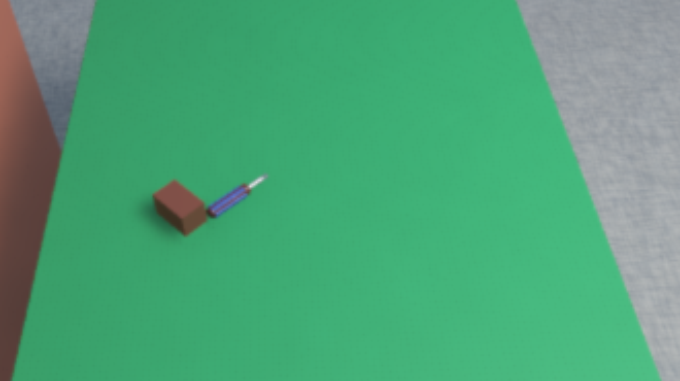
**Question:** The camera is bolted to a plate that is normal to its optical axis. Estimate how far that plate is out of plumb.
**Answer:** 48°

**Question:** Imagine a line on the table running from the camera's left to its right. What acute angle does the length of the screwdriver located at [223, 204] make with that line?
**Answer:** 45°

